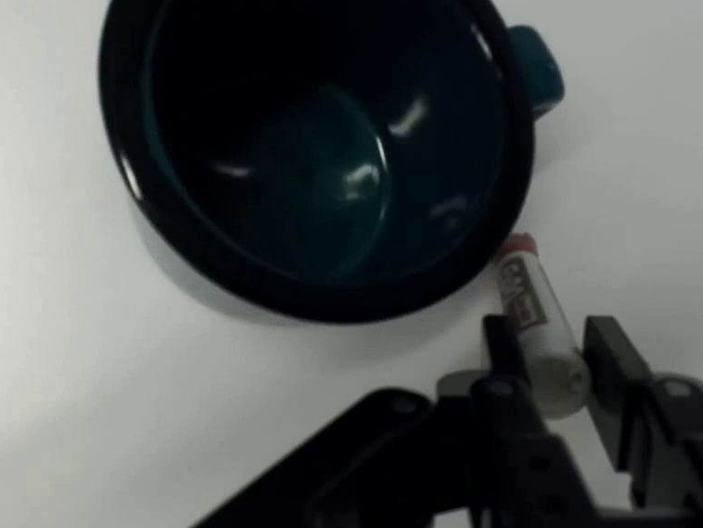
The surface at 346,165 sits 234 mm from the camera.
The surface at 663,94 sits 295 mm from the camera.
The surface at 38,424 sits 208 mm from the camera.
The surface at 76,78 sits 224 mm from the camera.
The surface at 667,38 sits 300 mm from the camera.
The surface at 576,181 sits 275 mm from the camera.
